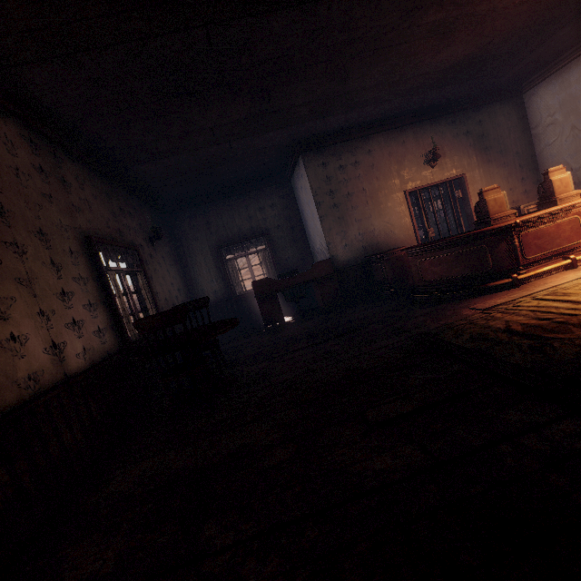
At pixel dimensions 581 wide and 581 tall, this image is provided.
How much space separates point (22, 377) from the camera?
2.34 metres

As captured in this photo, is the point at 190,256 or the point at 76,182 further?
the point at 190,256

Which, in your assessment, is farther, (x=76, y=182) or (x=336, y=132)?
(x=336, y=132)

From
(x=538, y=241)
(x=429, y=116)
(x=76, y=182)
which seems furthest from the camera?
(x=429, y=116)

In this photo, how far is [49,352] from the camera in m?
2.69

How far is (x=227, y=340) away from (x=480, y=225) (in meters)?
5.66

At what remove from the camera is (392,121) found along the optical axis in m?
6.95

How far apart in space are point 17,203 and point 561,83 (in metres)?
10.3

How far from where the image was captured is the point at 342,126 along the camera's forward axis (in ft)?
21.5

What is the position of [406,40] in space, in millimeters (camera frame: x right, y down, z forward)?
(1689, -3649, 4238)

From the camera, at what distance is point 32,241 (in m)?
2.91

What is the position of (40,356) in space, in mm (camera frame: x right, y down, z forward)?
(-2216, 583, 2574)

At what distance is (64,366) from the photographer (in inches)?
111

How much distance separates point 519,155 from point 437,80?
356 centimetres

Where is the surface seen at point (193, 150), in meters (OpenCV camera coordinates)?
(-1.86, -2.69, 5.58)

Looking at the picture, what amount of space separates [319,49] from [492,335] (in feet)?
13.6

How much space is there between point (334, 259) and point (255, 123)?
132 inches

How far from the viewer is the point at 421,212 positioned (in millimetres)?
7273

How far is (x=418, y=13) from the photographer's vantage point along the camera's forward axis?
377 cm

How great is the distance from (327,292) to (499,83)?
630cm

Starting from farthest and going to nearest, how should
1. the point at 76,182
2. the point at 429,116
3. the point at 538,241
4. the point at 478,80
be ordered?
the point at 429,116
the point at 478,80
the point at 538,241
the point at 76,182

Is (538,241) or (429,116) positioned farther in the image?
(429,116)

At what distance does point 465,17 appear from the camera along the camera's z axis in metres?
4.13
